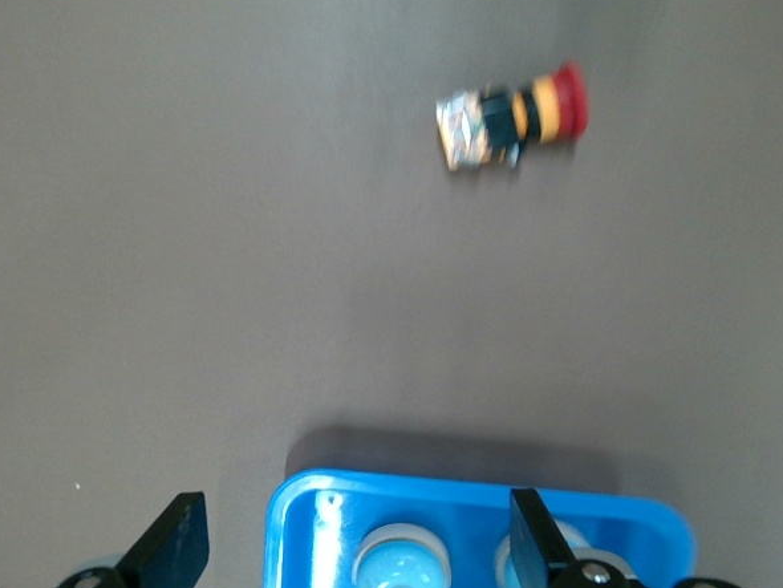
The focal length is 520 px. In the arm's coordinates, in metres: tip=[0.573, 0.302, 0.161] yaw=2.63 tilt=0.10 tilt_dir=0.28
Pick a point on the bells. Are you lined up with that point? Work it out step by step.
Bells: at (400, 574)
Spot straight below the gripper: (389, 357)
Gap right in the image ≈ 0.008 m
Gap up in the image ≈ -0.124 m
Image right, in the arm's axes = (cos(yaw), sin(yaw)) = (cos(2.63), sin(2.63)) = (-0.872, 0.490)
Image up, in the arm's axes = (-sin(yaw), cos(yaw)) = (-0.490, -0.872)
Move = gap right * image right + gap up * image up = 0.008 * (-0.872, 0.490) + (-0.124) * (-0.490, -0.872) = (0.054, 0.112) m
New position = tip + move = (0.573, 0.302) + (0.054, 0.112) = (0.627, 0.414) m
Length of the move = sqrt(0.054^2 + 0.112^2) = 0.124 m
Lined up (within 0.02 m)? 0.124 >= 0.02, so no
